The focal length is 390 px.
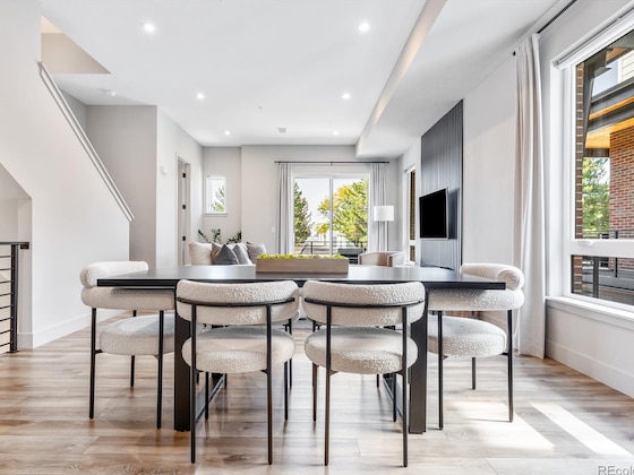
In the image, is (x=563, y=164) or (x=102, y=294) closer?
(x=102, y=294)

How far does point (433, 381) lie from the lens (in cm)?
258

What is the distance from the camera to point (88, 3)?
3.25 metres

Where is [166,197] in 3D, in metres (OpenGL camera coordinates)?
(-2.41, 0.65, -6.19)

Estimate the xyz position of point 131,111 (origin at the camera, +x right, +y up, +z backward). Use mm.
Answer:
(-2781, 1895, -5777)

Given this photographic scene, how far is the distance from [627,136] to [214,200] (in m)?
7.39

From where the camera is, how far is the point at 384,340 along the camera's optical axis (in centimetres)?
178

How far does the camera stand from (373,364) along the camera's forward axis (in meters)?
1.62

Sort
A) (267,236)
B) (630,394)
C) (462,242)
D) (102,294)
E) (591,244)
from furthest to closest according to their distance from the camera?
(267,236), (462,242), (591,244), (630,394), (102,294)

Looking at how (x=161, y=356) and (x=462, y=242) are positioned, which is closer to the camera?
(x=161, y=356)

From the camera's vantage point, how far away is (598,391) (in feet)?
8.00

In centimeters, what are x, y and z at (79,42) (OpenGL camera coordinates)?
(-240, 198, -389)

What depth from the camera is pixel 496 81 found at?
3.85 meters

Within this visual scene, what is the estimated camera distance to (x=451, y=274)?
84.9 inches

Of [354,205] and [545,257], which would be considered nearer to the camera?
[545,257]

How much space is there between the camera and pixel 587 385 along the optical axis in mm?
2547

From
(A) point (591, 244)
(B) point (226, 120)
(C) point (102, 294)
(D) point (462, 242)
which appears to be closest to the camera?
(C) point (102, 294)

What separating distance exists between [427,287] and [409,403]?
63 cm

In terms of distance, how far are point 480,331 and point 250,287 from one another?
120cm

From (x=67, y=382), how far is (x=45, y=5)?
314 cm

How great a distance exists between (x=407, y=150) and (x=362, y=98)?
7.77ft

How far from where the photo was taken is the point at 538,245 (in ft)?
10.1

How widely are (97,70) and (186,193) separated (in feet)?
10.4
